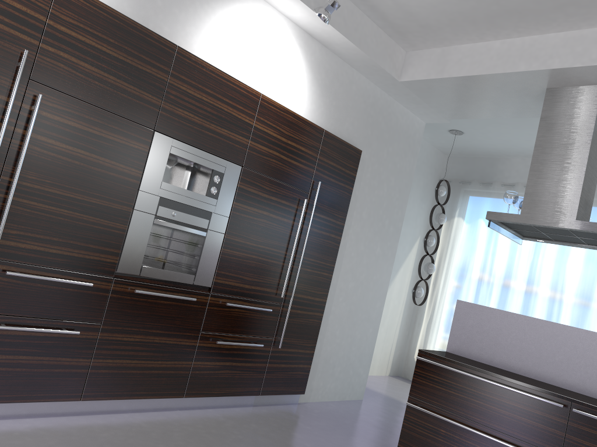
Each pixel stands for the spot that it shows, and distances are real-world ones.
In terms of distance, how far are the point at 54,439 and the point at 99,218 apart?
1284 mm

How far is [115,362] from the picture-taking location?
11.2 feet

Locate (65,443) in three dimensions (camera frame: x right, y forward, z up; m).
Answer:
(-1.29, 2.86, -1.22)

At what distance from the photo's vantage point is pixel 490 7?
12.9 ft

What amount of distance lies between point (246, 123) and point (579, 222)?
2657 mm

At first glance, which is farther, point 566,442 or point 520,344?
point 520,344

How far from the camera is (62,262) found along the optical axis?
10.1ft

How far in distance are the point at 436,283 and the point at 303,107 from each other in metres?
4.26

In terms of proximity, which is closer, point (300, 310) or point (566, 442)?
point (566, 442)

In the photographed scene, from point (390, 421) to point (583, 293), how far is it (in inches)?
123

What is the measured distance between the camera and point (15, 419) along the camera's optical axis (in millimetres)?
2999

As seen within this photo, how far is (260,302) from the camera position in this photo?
169 inches

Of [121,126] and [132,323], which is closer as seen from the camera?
[121,126]

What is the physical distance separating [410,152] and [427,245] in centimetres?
148

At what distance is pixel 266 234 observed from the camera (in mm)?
4261

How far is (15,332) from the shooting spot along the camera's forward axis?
2936 millimetres

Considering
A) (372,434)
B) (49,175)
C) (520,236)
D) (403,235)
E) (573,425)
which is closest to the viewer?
(49,175)

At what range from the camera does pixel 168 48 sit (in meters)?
3.41

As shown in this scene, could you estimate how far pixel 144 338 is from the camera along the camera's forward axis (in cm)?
354

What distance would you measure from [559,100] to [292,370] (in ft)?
10.7

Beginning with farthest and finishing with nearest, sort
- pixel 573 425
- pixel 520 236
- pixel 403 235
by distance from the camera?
pixel 403 235 → pixel 520 236 → pixel 573 425

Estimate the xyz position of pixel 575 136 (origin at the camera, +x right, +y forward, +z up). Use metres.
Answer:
(2.20, 4.11, 0.69)

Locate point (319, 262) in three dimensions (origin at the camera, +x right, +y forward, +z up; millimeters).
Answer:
(191, 4783, -364)
